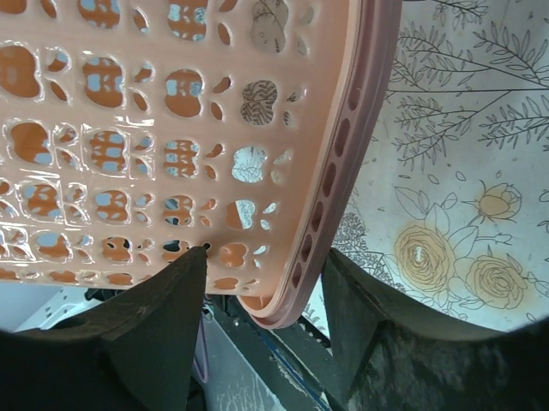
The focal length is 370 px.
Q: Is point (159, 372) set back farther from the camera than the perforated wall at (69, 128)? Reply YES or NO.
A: NO
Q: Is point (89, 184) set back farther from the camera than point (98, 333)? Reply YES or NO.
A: YES
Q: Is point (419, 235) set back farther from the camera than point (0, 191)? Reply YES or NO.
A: YES
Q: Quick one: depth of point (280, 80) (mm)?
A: around 109 millimeters
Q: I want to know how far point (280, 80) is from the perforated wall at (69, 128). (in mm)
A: around 67 millimeters
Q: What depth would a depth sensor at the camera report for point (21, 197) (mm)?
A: around 124 millimeters
